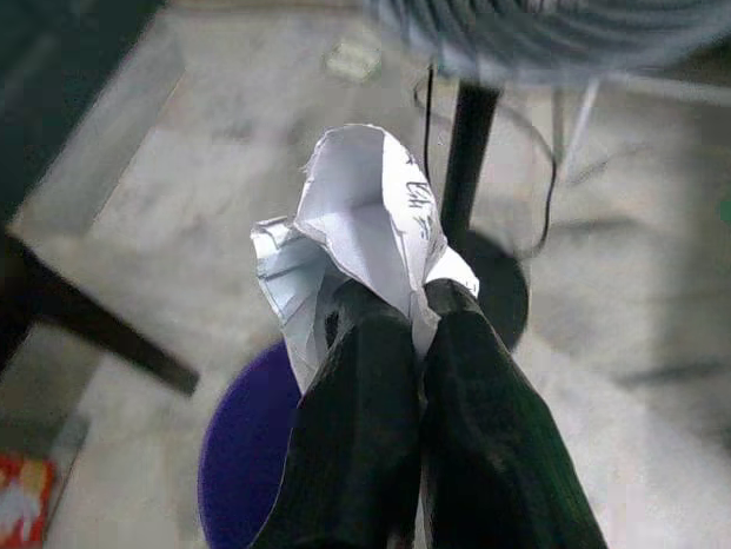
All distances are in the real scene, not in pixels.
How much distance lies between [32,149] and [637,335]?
113.1 centimetres

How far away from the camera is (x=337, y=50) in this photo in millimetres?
1040

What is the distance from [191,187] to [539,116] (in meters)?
0.70

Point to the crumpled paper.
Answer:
(364, 224)

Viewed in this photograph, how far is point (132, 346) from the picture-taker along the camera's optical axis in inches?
22.90

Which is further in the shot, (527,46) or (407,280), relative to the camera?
(527,46)

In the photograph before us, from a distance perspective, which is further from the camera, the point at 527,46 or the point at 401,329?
the point at 527,46

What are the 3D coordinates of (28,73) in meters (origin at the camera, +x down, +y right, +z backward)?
(-0.361, -0.605, -0.849)

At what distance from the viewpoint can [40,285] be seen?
426 millimetres

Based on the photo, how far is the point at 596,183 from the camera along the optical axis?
34.61 inches

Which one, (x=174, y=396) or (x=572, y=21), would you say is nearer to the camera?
(x=572, y=21)

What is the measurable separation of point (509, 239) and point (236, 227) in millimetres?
493

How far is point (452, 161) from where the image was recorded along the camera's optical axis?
0.49m

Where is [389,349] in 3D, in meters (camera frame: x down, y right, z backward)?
(0.010, 0.003, -0.064)

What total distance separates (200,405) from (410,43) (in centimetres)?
66.5

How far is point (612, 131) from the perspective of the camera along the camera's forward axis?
0.92 meters

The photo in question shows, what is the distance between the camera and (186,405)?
2.481ft

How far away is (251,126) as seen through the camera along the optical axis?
963mm
